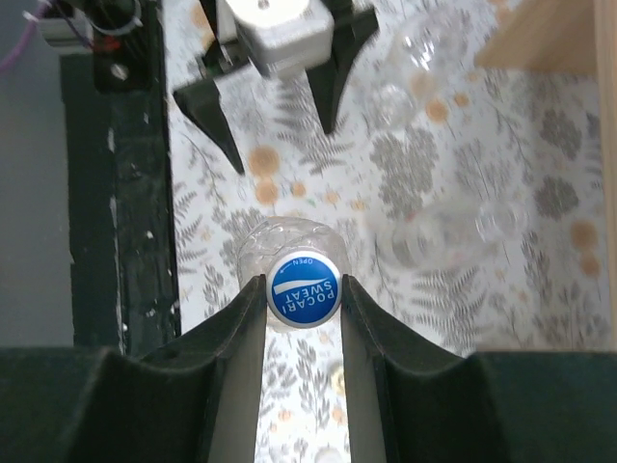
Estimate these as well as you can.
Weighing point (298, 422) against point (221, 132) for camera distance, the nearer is point (221, 132).
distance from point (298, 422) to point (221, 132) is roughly 0.333 m
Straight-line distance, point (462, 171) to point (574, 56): 0.200 m.
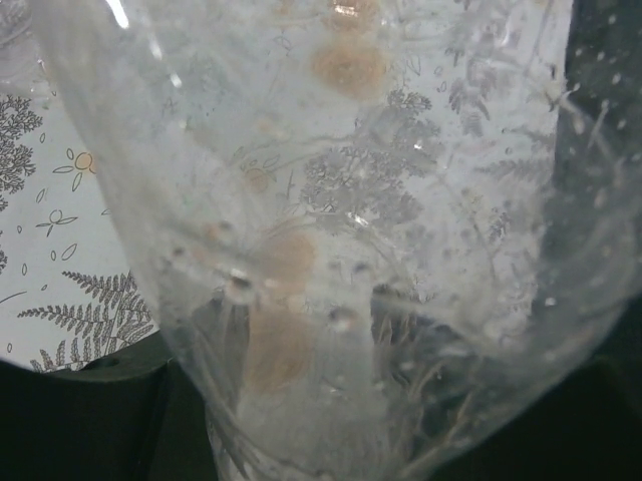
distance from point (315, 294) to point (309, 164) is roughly 0.065 m
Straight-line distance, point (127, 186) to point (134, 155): 0.018 m.
